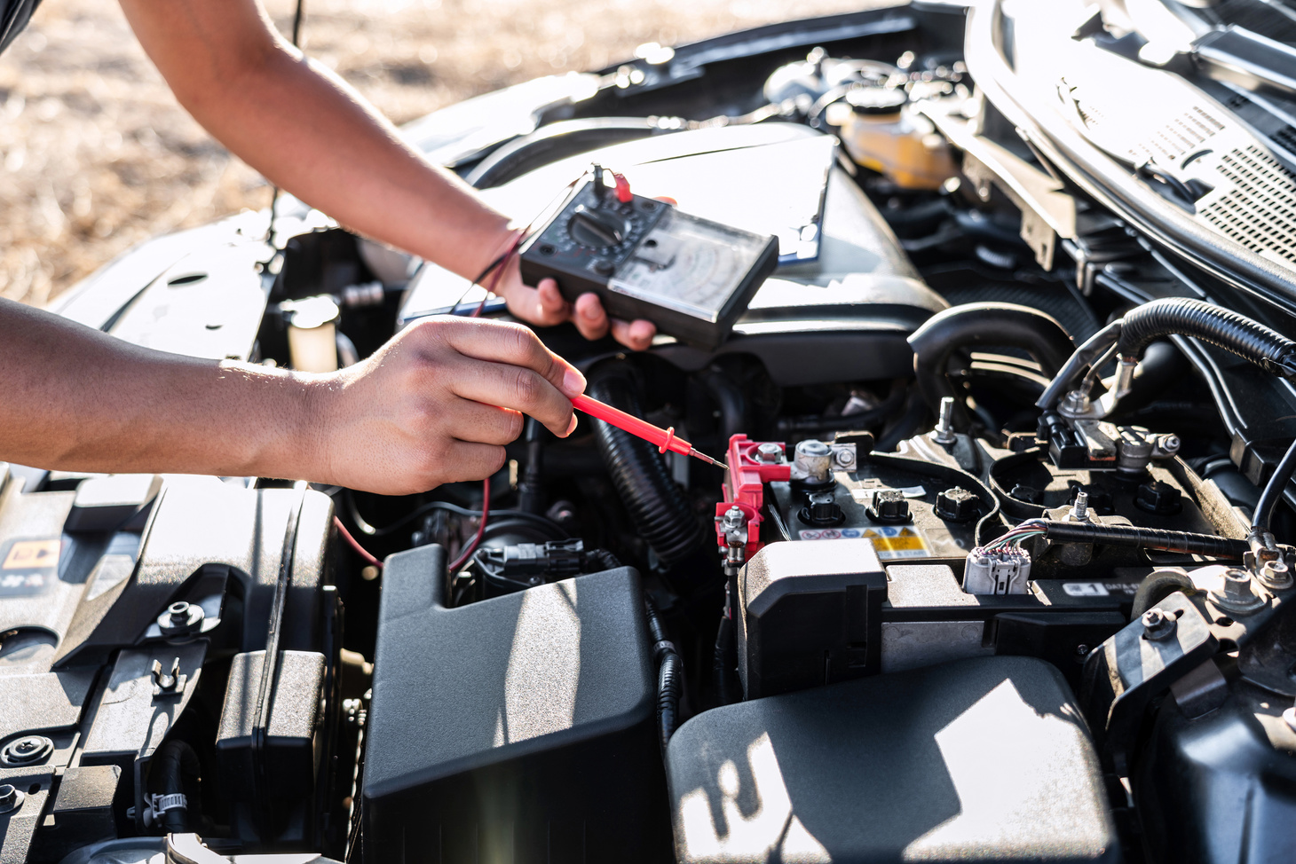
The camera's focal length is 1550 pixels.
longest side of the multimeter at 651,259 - 5.4in
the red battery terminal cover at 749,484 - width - 1.3in
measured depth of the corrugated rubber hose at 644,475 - 35.0in
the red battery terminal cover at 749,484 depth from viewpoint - 30.4in
